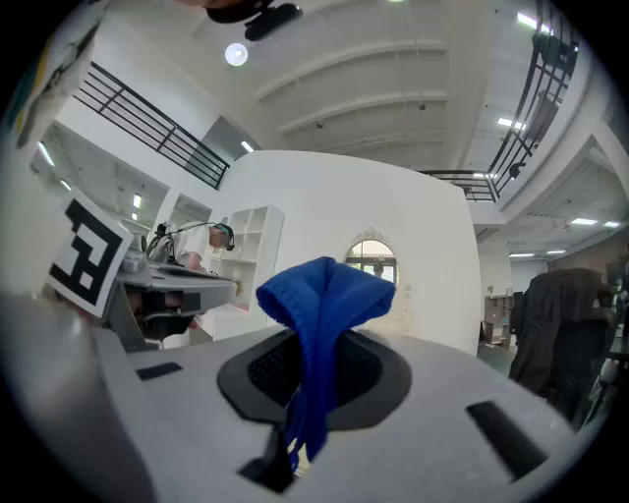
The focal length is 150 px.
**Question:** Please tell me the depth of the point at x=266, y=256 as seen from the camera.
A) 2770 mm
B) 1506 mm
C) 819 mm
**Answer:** B

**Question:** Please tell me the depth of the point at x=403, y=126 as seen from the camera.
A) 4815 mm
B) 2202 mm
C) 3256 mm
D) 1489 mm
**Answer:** C

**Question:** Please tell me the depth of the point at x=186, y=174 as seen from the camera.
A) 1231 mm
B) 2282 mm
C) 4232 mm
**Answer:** B

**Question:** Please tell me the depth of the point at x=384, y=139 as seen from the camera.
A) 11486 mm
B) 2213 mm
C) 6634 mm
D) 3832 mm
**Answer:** D

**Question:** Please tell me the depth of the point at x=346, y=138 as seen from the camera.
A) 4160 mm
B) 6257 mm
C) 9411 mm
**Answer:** A

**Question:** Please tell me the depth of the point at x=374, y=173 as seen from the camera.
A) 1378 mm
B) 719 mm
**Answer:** A

